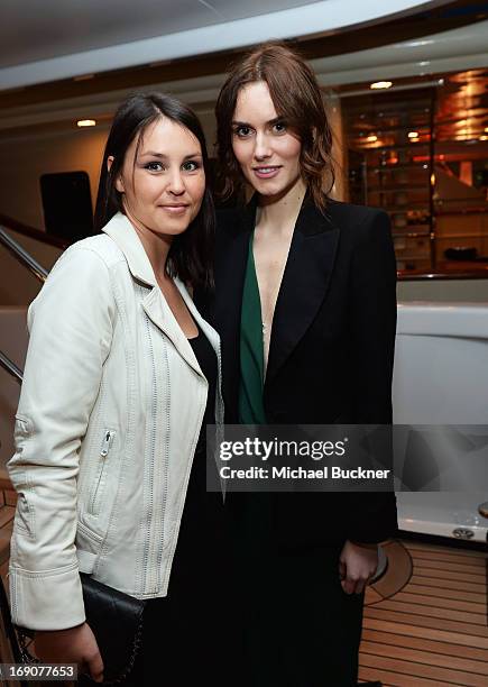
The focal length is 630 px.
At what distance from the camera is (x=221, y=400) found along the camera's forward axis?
1.45 metres

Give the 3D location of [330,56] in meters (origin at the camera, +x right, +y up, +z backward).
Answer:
(0.57, 1.91, -4.19)

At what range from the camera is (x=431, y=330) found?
111 inches

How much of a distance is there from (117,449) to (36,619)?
321mm

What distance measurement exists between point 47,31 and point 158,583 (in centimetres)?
328

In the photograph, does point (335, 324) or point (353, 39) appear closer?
point (335, 324)

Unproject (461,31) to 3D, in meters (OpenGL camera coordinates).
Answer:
(1.31, 1.87, -3.79)

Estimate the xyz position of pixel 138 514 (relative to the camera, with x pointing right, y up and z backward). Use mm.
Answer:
(-203, -330, -1214)

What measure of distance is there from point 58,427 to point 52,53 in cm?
359

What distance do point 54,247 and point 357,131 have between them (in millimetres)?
3483

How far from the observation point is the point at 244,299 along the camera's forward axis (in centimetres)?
147

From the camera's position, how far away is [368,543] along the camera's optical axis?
4.86ft

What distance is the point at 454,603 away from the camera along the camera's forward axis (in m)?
2.57

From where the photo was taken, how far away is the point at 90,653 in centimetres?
117

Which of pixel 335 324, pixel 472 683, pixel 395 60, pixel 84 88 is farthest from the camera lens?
pixel 84 88

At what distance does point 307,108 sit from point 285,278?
0.37m

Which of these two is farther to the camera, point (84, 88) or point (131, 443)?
point (84, 88)

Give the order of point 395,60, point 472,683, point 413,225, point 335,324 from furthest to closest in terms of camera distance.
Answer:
point 413,225, point 395,60, point 472,683, point 335,324

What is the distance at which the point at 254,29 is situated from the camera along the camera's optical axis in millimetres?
3418

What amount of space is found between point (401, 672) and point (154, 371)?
161 centimetres

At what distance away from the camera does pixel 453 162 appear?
8.12m

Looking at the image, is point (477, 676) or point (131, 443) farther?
point (477, 676)

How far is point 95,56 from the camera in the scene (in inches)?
154
